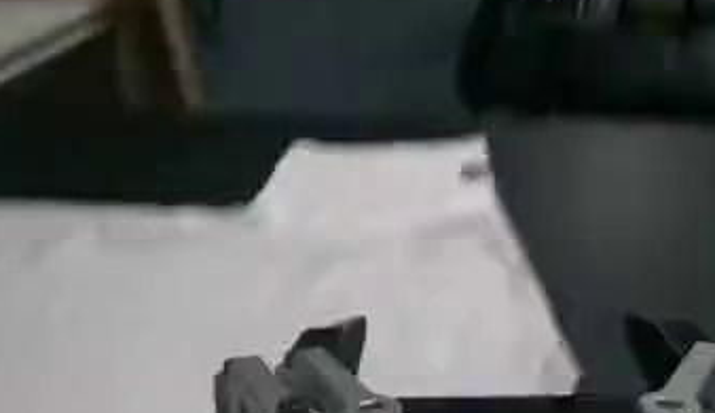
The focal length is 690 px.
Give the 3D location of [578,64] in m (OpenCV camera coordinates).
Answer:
(0.547, -0.350, 1.636)

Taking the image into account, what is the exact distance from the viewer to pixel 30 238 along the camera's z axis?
0.581 metres

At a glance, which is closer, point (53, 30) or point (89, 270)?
point (89, 270)

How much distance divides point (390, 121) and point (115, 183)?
261mm

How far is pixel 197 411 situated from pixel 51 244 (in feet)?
0.785

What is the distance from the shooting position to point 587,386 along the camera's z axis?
0.382m

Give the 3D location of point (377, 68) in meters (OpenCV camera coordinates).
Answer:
(0.101, -0.649, 3.256)

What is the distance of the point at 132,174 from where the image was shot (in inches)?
26.01

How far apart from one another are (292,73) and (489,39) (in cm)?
169.9

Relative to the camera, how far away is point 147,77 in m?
1.469

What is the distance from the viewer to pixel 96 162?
0.690 m

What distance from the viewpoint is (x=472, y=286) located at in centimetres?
46.8

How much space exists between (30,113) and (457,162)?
1.612 feet

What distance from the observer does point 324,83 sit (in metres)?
3.144

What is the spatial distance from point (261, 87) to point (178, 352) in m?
2.785

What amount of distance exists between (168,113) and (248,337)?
1.300ft

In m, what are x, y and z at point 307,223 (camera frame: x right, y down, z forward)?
(-0.037, 0.013, 0.555)

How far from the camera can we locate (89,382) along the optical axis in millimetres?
433

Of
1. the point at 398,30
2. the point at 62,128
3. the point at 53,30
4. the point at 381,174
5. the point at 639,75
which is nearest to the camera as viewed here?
the point at 381,174

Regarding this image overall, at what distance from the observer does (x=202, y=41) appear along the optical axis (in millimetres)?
3736

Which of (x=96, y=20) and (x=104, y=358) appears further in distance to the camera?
(x=96, y=20)

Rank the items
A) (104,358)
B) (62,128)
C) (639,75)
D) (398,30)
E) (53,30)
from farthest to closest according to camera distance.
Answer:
(398,30) > (639,75) > (53,30) > (62,128) > (104,358)
